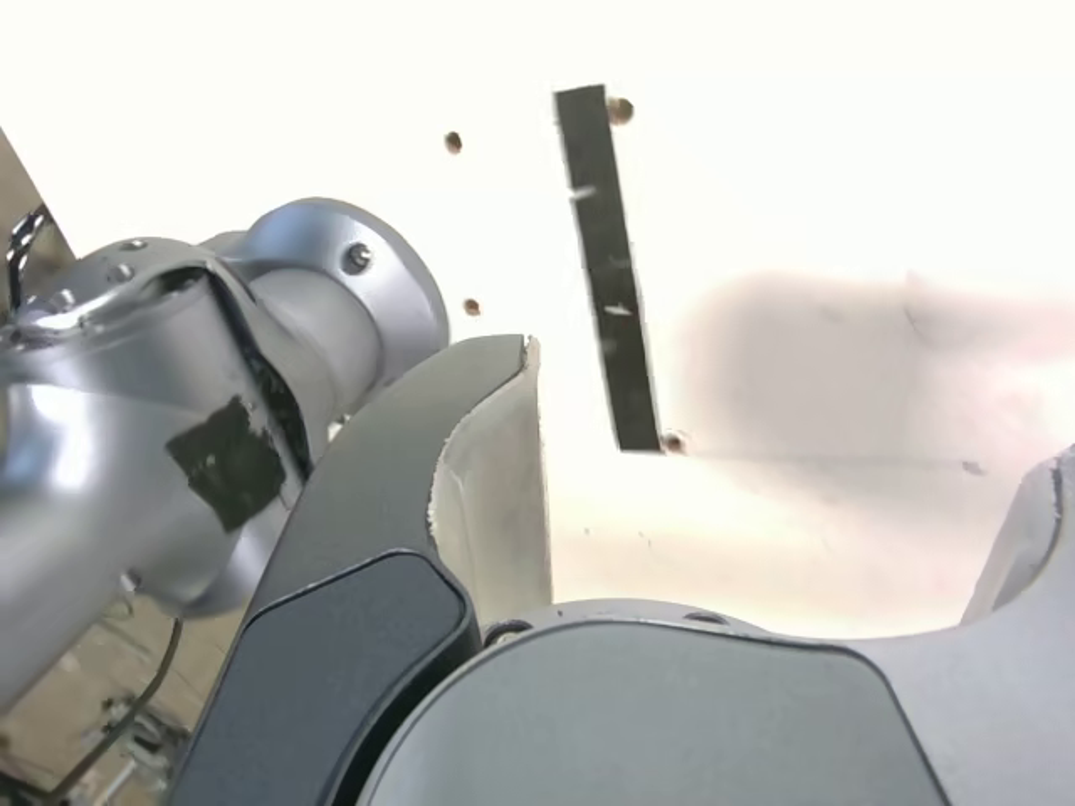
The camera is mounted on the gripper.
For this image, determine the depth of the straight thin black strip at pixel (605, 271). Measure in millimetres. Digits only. 251
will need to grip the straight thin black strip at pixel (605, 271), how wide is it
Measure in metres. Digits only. 0.017
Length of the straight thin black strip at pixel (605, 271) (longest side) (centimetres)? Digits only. 15.0
